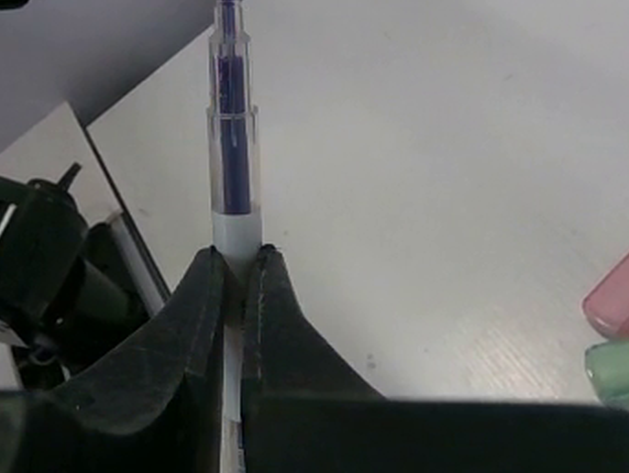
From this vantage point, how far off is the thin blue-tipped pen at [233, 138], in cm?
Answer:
12.9 cm
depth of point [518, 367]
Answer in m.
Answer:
0.374 m
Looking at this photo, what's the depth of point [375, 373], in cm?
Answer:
40.6 cm
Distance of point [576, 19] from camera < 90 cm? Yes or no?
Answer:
yes
